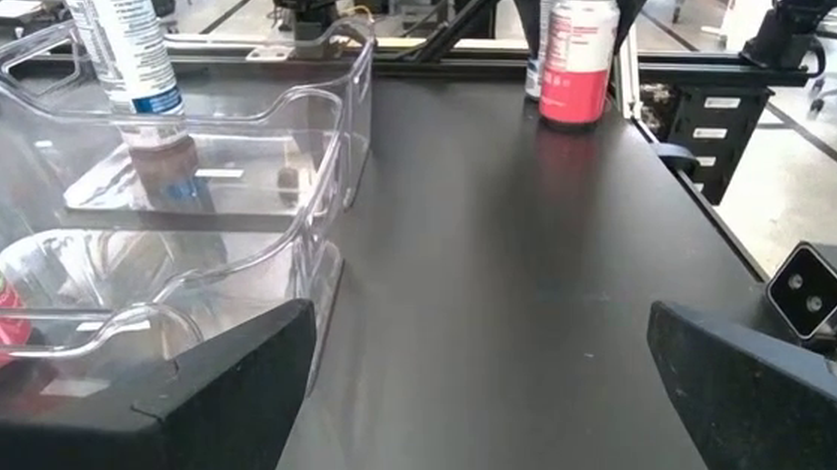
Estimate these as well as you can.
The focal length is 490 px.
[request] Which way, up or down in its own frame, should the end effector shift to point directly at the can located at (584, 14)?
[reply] Go up.
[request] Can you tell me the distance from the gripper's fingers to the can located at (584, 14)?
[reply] 0.42 m in a straight line.
